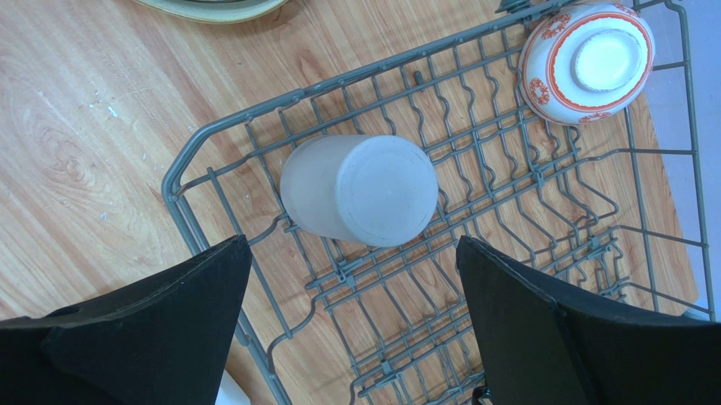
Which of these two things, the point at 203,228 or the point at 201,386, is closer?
the point at 201,386

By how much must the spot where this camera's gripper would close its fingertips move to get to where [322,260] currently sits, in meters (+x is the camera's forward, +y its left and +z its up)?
(0.187, 0.030, -0.038)

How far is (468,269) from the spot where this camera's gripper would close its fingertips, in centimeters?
4.6

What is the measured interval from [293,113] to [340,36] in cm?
7.7

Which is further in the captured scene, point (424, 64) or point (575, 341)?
point (424, 64)

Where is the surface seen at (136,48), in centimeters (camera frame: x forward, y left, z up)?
(26.4, 16.1, 11.2)

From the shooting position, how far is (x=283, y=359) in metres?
0.34

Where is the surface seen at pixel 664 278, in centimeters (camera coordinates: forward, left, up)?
(48.9, -42.1, -10.5)

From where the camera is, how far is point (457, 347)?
1.313 feet

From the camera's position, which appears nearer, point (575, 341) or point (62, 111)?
point (575, 341)

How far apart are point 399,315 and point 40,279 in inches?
11.98

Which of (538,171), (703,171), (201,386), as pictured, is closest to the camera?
(201,386)

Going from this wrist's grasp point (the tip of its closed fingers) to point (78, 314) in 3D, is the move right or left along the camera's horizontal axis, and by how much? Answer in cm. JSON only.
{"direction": "left", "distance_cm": 5.4}

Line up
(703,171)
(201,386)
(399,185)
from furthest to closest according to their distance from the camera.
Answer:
(703,171), (399,185), (201,386)

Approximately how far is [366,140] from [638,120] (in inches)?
16.25

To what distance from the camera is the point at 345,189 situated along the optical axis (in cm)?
18.6

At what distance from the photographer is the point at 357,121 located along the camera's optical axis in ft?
1.07

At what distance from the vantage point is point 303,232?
1.067ft

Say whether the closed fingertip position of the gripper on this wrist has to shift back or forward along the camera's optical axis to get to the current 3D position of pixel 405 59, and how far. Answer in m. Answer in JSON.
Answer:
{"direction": "forward", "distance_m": 0.088}

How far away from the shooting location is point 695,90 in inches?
14.98

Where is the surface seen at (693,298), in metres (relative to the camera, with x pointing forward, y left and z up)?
(0.517, -0.484, -0.140)

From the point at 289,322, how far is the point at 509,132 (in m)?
0.29

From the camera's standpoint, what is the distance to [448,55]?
13.41 inches

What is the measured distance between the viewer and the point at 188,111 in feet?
0.92

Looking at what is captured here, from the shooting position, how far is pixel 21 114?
250 mm

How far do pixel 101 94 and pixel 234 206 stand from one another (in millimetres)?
125

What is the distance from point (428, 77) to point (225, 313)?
11.36 inches
